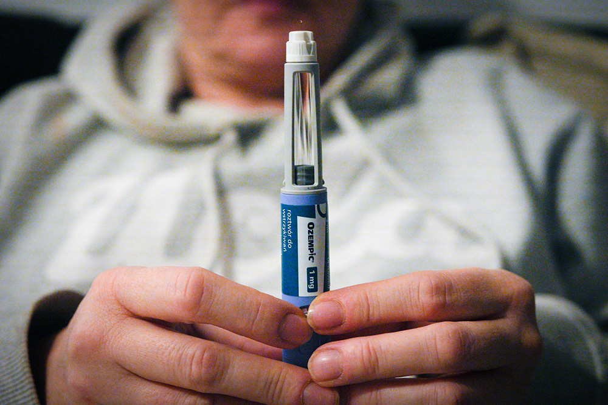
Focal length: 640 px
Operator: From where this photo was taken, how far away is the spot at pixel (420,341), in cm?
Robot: 23.5 centimetres
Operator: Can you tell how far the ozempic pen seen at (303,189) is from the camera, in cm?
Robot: 23.2 centimetres
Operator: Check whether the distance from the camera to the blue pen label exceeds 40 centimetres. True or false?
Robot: false
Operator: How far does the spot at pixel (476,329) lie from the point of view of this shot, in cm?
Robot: 24.3 centimetres
